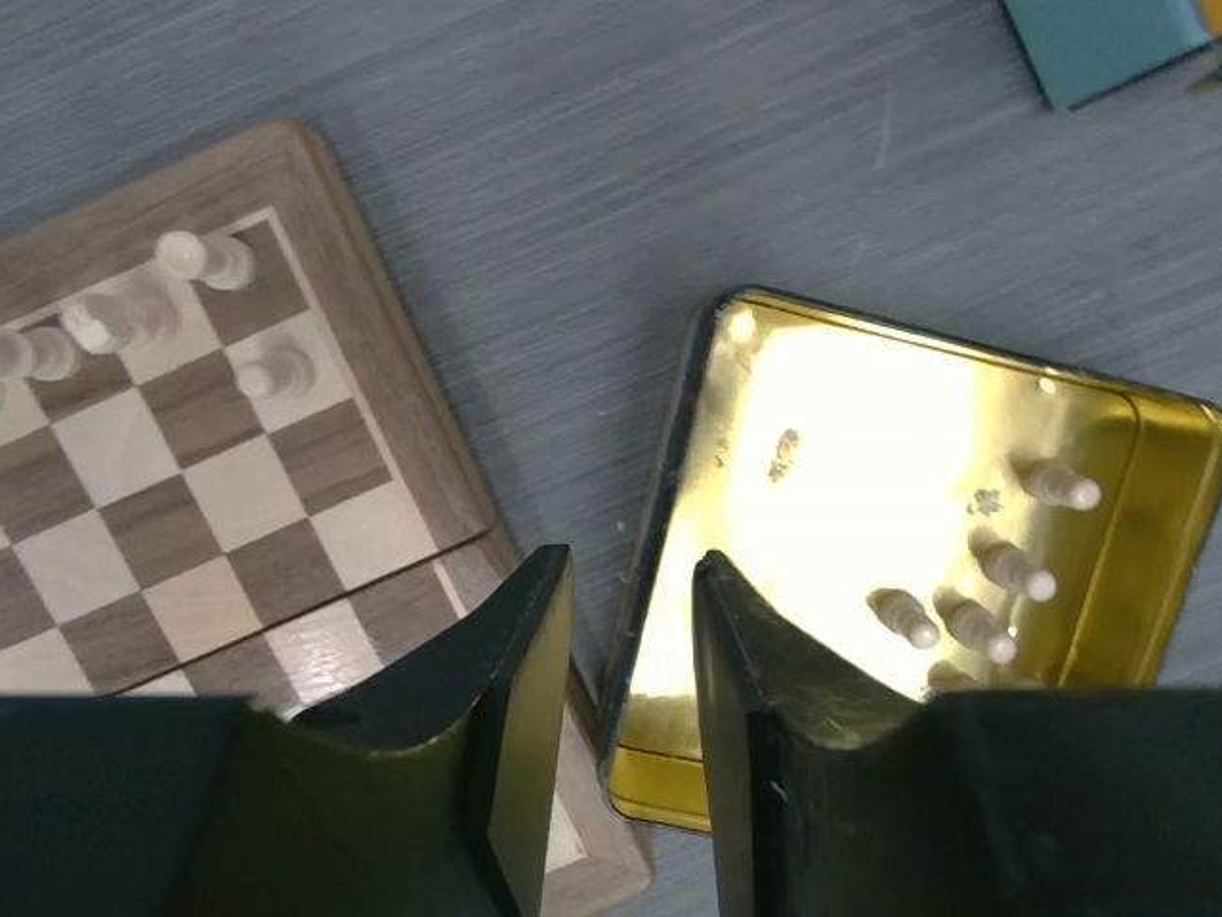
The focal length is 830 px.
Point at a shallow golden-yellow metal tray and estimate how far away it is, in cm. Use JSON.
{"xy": [863, 428], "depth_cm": 29.6}
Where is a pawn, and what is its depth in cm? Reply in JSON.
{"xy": [210, 258], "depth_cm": 23.0}
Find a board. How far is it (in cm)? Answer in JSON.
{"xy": [167, 535], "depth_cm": 26.7}
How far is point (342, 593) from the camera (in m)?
0.27
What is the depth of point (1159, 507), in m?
0.28
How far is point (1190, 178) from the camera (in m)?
0.29
